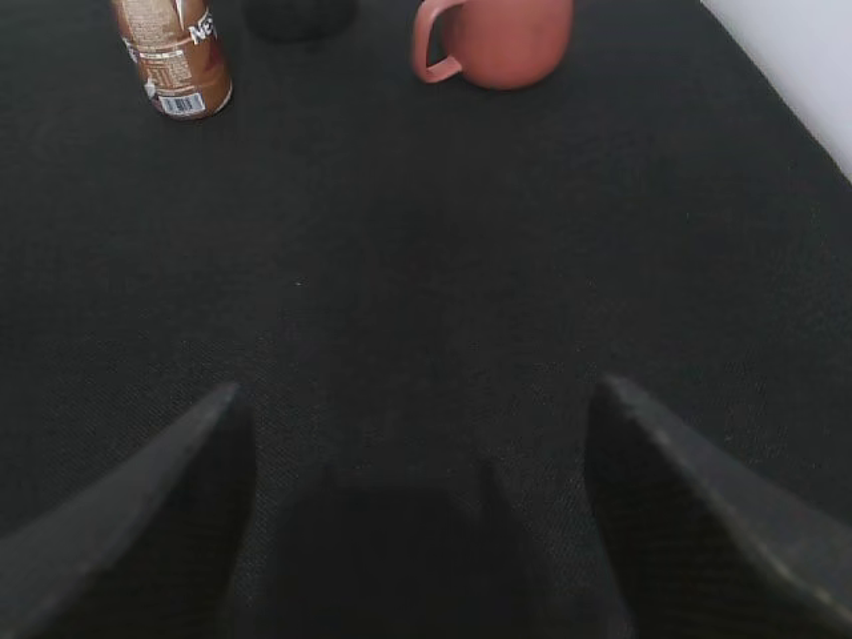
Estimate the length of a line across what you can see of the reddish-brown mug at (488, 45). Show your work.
Physical span ≈ 9.1 cm
Edges: (413, 45), (566, 45)
Span in the image = 566 - 413 = 153 px
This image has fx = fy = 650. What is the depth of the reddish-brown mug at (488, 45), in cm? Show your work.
Depth = focal length * physical span / span in the image = 650 * 9.1 / 153 = 38.7 cm
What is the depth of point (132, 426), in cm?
27.6
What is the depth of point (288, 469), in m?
0.263
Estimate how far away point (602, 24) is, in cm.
45.6
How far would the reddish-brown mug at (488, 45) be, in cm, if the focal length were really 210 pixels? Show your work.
Depth = focal length * physical span / span in the image = 210 * 9.1 / 153 = 12.5 cm
